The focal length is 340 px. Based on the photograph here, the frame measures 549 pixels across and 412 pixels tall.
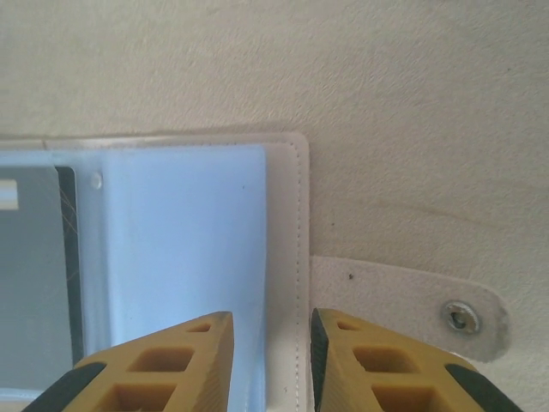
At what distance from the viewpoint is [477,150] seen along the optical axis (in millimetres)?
104

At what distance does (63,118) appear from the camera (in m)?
0.13

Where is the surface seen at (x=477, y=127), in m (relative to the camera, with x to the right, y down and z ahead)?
(0.063, -0.024, 0.103)

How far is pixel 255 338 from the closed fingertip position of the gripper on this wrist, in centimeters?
3.1

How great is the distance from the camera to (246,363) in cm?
12.1

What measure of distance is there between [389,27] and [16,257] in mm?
156

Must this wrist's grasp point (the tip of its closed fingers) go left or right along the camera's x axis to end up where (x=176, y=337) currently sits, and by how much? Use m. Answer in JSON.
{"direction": "left", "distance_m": 0.022}

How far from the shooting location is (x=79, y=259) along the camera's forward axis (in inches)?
4.95

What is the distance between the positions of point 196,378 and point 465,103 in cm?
10.5

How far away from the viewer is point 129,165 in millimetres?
122

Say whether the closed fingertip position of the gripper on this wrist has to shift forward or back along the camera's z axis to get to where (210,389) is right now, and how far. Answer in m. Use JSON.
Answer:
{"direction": "back", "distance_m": 0.028}

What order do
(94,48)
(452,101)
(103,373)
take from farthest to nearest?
(94,48) > (452,101) > (103,373)

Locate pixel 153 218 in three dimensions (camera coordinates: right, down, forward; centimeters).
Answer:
(-4.3, 0.5, 12.2)

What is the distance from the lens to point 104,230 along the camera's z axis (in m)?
0.12

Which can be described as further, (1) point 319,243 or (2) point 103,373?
(1) point 319,243

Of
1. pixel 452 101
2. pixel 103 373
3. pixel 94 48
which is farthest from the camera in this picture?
pixel 94 48

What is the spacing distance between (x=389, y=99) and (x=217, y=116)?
0.06 meters

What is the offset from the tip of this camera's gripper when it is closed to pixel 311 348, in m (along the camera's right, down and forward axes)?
(0.011, 0.009, 0.007)

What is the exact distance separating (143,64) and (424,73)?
9.6cm

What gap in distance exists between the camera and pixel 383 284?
0.11 meters

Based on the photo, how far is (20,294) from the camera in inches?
5.13

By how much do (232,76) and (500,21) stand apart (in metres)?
0.08

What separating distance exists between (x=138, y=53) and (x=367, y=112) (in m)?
0.08

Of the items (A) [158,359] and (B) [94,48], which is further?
(B) [94,48]

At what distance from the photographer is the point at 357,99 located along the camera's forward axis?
0.11 metres

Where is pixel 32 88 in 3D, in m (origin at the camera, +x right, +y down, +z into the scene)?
(-0.094, -0.045, 0.131)

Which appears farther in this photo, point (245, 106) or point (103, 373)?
point (245, 106)
